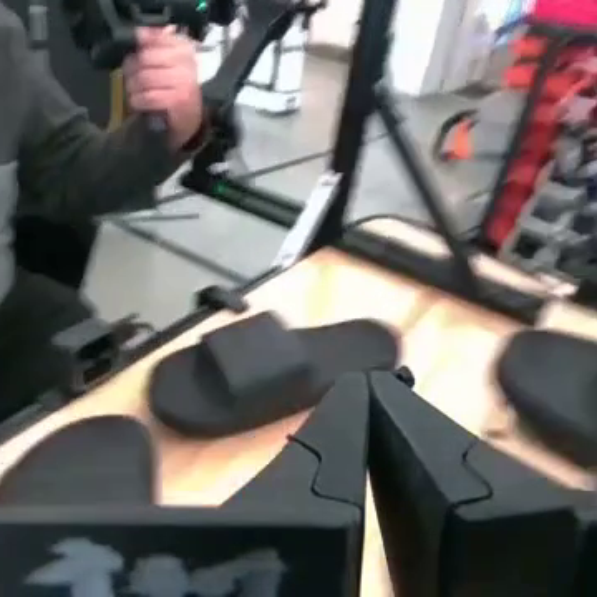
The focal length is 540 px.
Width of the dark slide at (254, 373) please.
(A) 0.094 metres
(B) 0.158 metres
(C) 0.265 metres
A
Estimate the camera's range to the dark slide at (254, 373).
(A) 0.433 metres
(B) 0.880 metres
A
